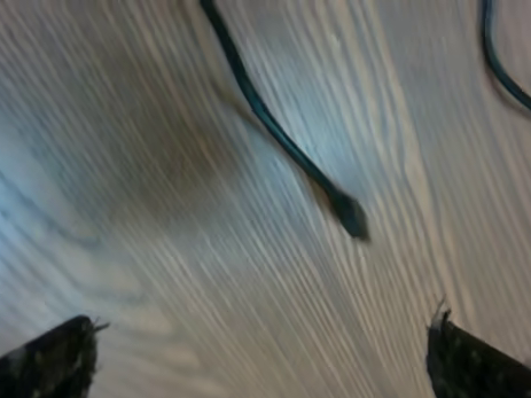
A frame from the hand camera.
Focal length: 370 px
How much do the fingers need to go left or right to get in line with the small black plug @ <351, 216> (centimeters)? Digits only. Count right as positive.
4.7

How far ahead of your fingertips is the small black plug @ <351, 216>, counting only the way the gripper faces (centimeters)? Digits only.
10.8

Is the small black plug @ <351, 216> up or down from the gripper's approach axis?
down

